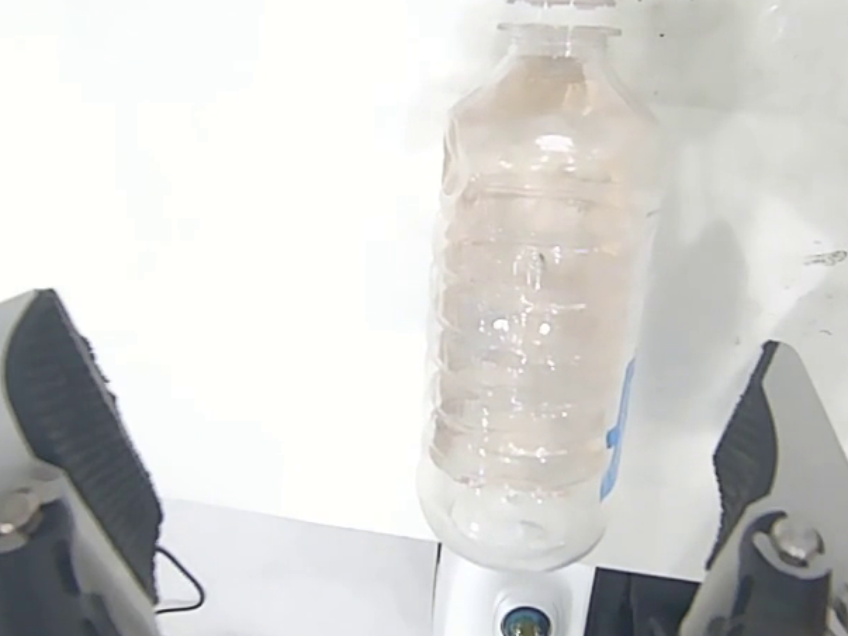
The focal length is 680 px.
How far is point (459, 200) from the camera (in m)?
0.186
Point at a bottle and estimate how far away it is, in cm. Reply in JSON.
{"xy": [550, 161], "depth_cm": 17.1}
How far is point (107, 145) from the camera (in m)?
0.236
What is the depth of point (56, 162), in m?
0.241
